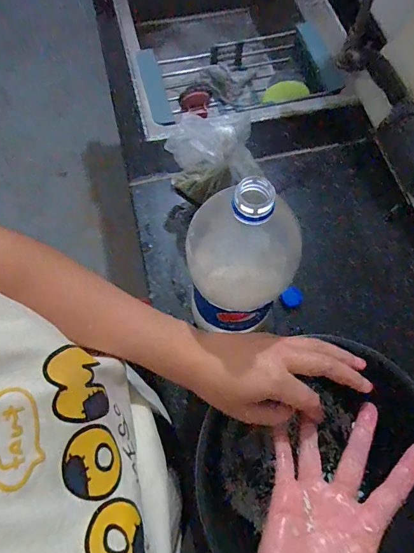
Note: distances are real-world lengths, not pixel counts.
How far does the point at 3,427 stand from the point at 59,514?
0.183ft

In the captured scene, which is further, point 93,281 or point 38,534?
point 93,281

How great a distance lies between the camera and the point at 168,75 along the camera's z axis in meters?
0.79

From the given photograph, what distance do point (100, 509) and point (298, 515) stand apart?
0.549 ft

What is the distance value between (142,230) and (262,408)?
0.37 m

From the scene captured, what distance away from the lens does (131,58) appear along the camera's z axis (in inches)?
27.75

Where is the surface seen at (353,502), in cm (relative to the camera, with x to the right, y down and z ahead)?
(12.1, 18.5, 32.0)

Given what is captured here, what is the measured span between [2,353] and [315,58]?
92.2 centimetres

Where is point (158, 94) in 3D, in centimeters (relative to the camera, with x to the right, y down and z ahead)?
(-10.4, -39.1, 79.6)

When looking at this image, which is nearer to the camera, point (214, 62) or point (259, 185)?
point (259, 185)

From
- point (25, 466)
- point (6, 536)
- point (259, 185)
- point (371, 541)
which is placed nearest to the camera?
point (6, 536)

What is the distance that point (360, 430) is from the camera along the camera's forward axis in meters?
0.34

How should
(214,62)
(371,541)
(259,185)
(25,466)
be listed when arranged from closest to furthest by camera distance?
(25,466) → (259,185) → (371,541) → (214,62)

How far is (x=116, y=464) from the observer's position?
0.855 feet

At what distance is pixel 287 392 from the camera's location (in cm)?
32.3

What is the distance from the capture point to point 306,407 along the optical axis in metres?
0.33

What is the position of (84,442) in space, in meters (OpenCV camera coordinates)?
(-0.075, 0.102, 0.243)

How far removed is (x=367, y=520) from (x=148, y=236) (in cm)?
45.2

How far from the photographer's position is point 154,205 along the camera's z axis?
2.041 ft

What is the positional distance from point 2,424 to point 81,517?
0.07 m

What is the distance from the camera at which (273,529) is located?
1.028 feet

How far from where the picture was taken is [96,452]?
0.25m

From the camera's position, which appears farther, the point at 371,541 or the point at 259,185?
the point at 371,541
